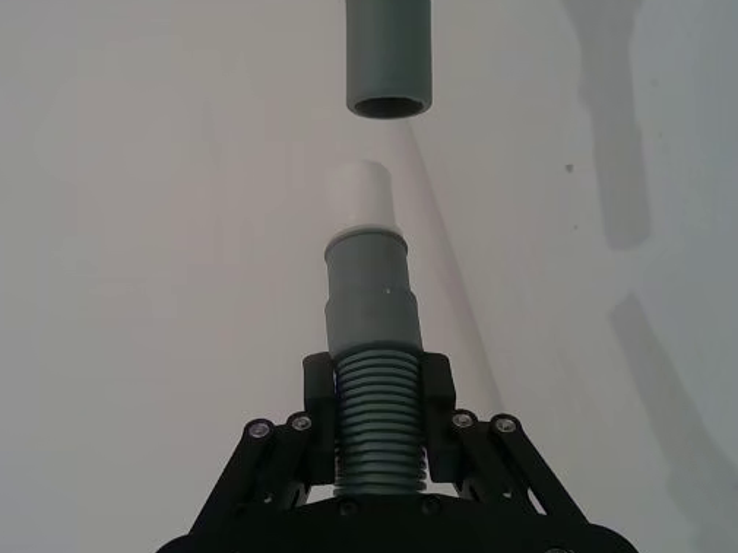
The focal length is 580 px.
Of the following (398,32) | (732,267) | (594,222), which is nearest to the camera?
(398,32)

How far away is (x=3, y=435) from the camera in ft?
1.280

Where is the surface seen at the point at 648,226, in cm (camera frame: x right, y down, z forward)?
(11.0, -1.9, 23.0)

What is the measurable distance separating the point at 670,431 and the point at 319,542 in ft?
0.596

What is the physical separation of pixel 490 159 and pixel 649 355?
0.143 m

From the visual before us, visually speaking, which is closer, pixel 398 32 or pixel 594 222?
pixel 398 32

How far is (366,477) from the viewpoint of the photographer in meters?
0.141

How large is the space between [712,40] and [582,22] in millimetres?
67

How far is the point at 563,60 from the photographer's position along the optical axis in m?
0.267

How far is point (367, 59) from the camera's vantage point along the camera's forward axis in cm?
14.8

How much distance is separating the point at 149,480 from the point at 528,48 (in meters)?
0.350

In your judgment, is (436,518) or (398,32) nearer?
(436,518)

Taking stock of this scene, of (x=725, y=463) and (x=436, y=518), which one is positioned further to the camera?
(x=725, y=463)

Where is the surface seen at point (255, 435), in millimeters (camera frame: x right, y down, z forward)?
(-28, 39, 140)

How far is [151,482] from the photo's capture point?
37.9 centimetres

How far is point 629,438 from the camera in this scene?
248mm

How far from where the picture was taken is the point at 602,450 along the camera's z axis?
0.265 metres

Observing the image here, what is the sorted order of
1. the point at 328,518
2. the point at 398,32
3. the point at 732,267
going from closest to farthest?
the point at 328,518 → the point at 398,32 → the point at 732,267

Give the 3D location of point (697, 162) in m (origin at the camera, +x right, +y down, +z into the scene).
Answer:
(0.117, -0.040, 0.207)

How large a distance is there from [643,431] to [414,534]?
0.177 m

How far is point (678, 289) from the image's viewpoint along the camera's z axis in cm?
21.9

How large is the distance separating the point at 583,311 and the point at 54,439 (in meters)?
0.353

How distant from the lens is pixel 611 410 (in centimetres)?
25.7
